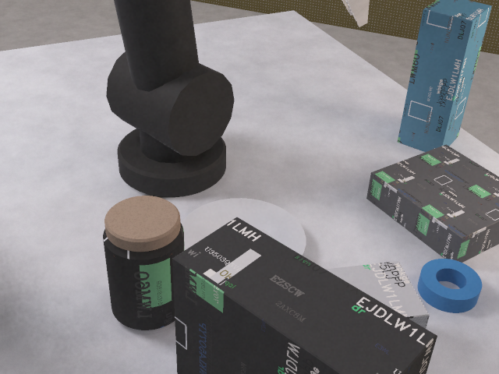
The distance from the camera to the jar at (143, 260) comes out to 58cm.
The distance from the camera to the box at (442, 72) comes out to 86cm.
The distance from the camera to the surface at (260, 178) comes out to 86cm.
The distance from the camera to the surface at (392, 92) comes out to 109cm.
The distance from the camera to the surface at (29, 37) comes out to 278cm.
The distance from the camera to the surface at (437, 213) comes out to 75cm.
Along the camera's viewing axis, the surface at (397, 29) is 293cm out.
